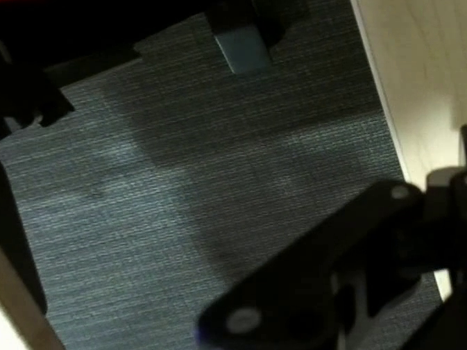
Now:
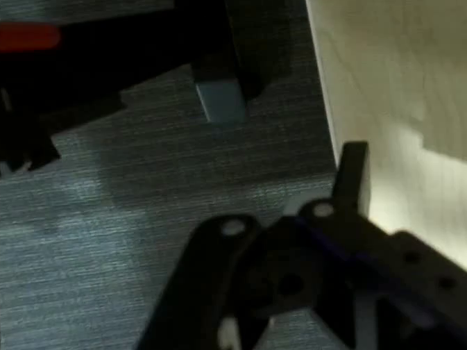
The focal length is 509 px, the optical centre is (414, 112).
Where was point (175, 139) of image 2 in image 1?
[203, 95]
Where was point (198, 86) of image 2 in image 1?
[217, 37]
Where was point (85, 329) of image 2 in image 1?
[146, 285]
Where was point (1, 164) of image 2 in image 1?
[8, 120]
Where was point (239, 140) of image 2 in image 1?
[266, 89]
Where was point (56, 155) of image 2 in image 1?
[71, 109]
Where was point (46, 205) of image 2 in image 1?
[90, 171]
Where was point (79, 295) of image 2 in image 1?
[136, 254]
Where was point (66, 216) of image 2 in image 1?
[110, 180]
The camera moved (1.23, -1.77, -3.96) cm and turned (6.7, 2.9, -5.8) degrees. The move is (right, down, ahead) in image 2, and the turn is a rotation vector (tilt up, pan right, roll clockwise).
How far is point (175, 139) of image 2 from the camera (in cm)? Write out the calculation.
In image 1: (203, 95)
Lens distortion: small
Without the rotation = (203, 95) rotated by (-6.7, -2.9, 5.8) degrees = (172, 132)
Parallax in y = 132 - 139 = -7 px, too small to triangulate
Depth ≈ 105.7 cm
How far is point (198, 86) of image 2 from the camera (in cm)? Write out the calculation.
In image 1: (217, 37)
Lens distortion: small
Without the rotation = (217, 37) rotated by (-6.7, -2.9, 5.8) degrees = (195, 75)
Parallax in y = 75 - 86 = -11 px
Pixels from centre = 75 - 112 = -37 px
Depth = (focal length * move down - pixels from centre * move ahead) / parallax = (509 * (-1.77) - (-37) * (-3.96)) / (-11) = (-900.93 - 146.52) / (-11) = -1047.45 / (-11) = 95.2 cm
